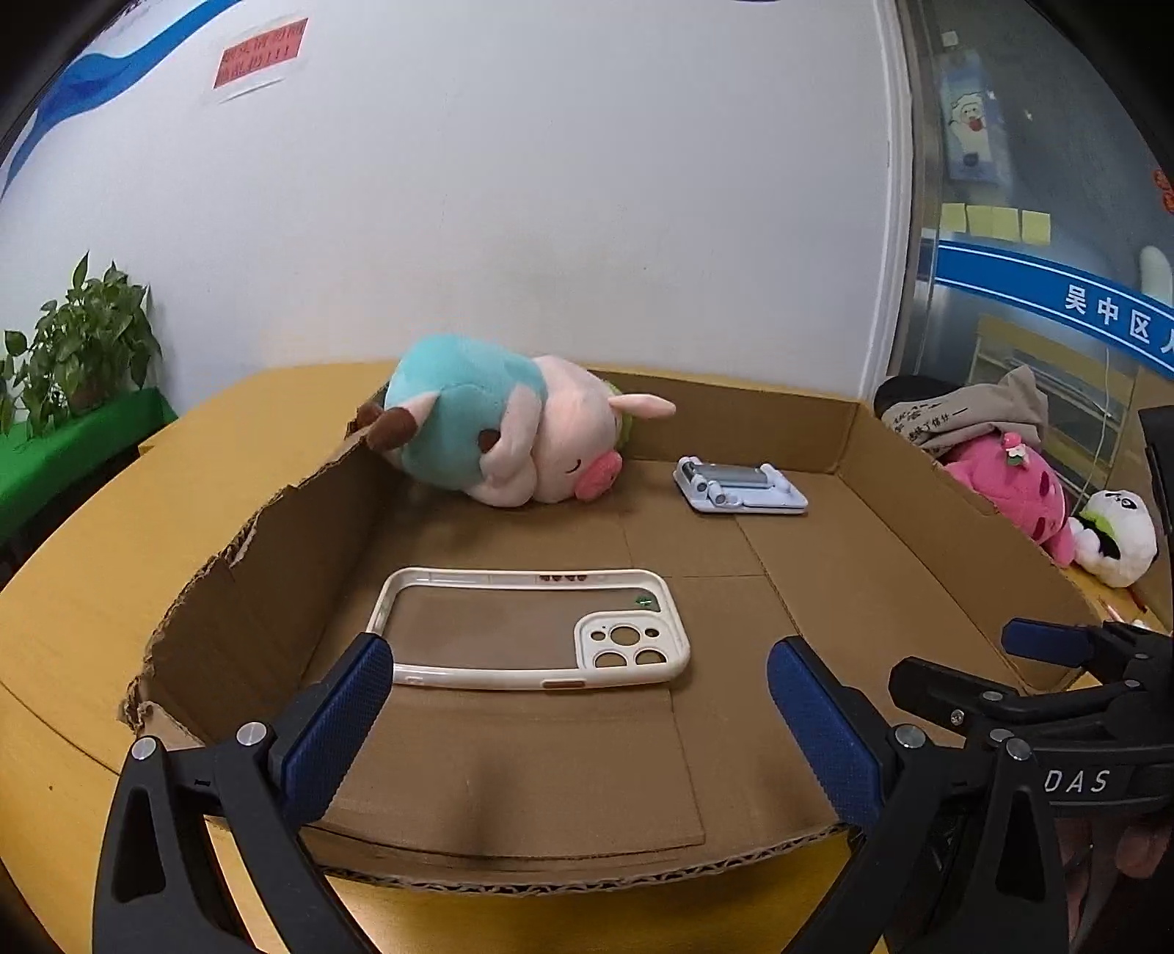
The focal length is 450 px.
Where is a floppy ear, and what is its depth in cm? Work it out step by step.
Pixel: (642, 405)
Endpoints: (610, 406), (674, 406)
Span in the image = 674 - 610 = 64 px
True span ≈ 4.5 cm
Distance from the camera = focal length × true span / span in the image = 450 × 4.5 / 64 = 31.6 cm
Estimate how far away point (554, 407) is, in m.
0.278
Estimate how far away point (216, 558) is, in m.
0.125
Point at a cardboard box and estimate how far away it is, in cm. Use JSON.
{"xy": [519, 793], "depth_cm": 14.1}
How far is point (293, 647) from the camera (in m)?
0.169
